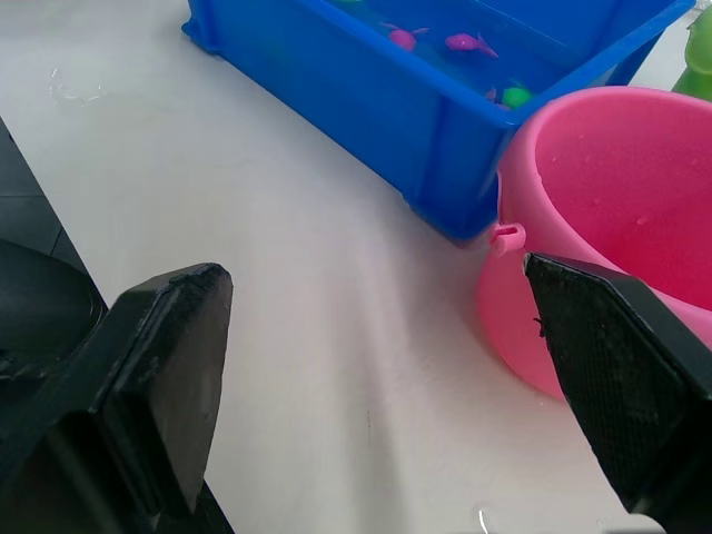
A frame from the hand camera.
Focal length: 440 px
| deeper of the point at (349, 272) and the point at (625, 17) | the point at (625, 17) |
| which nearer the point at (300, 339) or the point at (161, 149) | the point at (300, 339) |
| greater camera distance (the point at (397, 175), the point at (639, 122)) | the point at (397, 175) |
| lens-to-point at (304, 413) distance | 17.6 cm |
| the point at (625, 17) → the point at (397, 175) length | 18.2 cm |
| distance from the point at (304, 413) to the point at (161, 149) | 19.3 cm |
